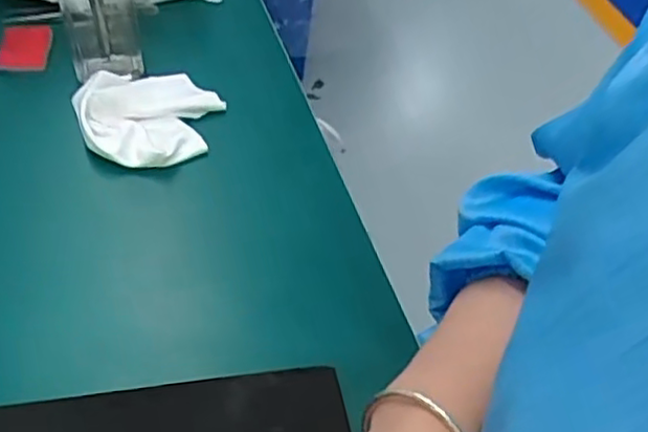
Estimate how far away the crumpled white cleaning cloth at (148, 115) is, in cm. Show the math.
Opposite edges: (72, 104), (226, 108)
Real span ≈ 11.4 cm
Span in the image = √((226 − 72)² + (108 − 104)²) = 154 px
Focal length ≈ 700 px
Distance from the camera = focal length × real span ÷ span in the image = 700 × 11.4 ÷ 154 = 51.8 cm
